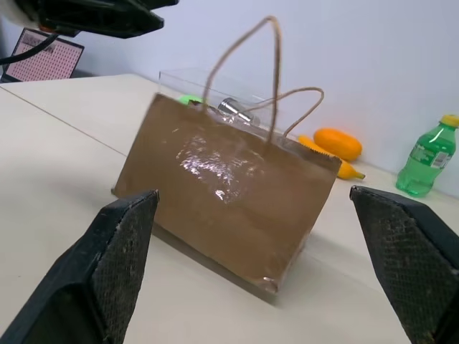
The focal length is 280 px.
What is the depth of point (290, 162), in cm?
26.2
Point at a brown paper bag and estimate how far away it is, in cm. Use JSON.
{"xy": [244, 196], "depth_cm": 26.8}
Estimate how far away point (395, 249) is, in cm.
7.6
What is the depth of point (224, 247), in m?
0.27
